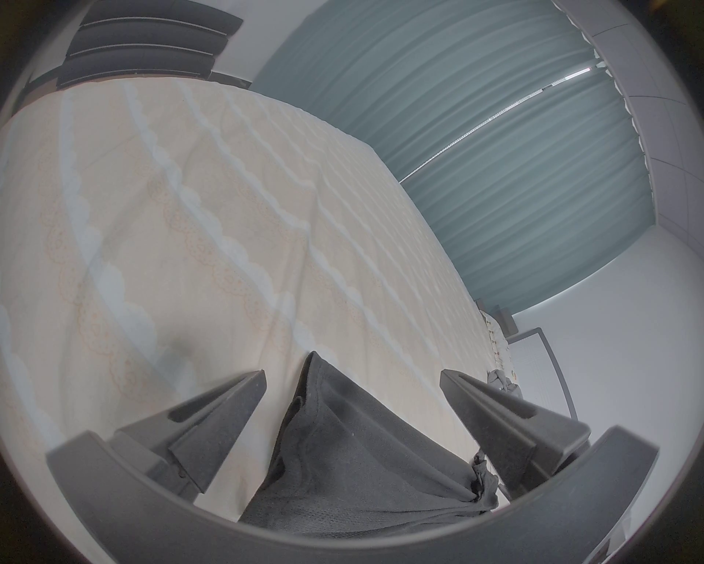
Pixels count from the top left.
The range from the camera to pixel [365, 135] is 48.3 inches.
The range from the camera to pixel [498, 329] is 47.7 inches.
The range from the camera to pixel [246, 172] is 6.6 inches.
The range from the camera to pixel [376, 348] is 7.7 inches.
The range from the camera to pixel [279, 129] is 10.4 inches.
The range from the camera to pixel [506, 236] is 50.1 inches.
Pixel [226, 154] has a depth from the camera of 6.1 inches.
